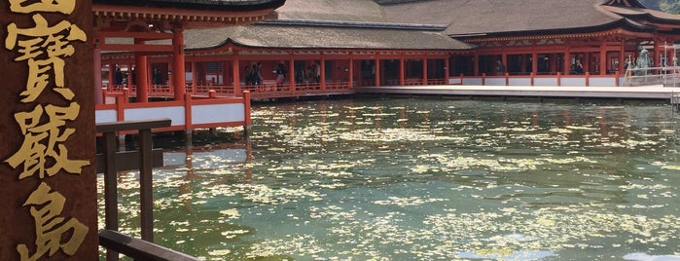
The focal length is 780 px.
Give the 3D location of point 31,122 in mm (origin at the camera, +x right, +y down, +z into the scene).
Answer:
(-1432, -38, 3600)

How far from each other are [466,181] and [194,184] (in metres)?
4.51

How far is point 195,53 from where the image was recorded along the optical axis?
36.4 metres

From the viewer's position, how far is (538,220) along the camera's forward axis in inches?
384

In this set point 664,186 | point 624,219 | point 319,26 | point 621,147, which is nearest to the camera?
point 624,219

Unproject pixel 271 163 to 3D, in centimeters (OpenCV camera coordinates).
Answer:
(-136, 65, 1547)

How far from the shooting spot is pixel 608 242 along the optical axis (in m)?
8.62

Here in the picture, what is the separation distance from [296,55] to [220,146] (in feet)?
65.2

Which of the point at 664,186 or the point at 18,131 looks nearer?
the point at 18,131

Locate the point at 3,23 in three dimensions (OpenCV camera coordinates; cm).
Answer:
(-152, -48, 351)

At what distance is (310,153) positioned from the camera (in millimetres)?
16844

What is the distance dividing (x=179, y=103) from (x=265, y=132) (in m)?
3.32

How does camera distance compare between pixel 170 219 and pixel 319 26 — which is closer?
pixel 170 219

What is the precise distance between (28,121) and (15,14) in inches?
19.4

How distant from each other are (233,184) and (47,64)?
9.32 meters

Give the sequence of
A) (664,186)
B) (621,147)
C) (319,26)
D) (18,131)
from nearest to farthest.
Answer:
(18,131)
(664,186)
(621,147)
(319,26)

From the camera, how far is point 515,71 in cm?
4459

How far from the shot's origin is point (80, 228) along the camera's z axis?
12.4 feet

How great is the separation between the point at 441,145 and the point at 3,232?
1499 cm

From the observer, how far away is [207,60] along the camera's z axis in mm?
37375

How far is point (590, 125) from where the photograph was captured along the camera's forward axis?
22359 mm

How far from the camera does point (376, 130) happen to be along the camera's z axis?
21.8m

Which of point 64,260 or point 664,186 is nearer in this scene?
point 64,260
